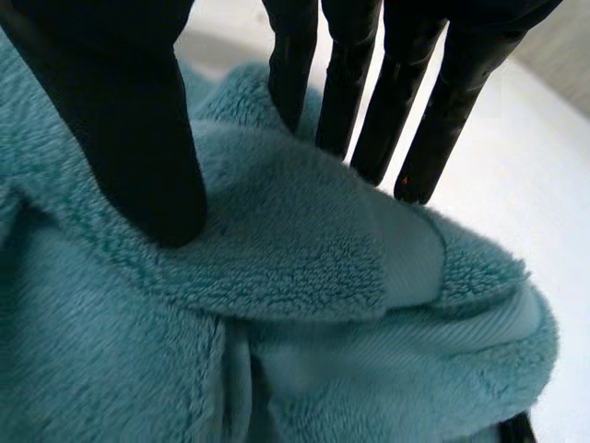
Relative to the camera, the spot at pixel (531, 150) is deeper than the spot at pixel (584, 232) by 91 millimetres.
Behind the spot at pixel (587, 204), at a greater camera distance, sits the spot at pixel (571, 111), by 188 millimetres.
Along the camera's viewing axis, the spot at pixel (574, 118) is 594 millimetres out.
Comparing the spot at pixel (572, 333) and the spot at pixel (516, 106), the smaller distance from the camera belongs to the spot at pixel (572, 333).
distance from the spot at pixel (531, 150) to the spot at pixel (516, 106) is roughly 128 millimetres
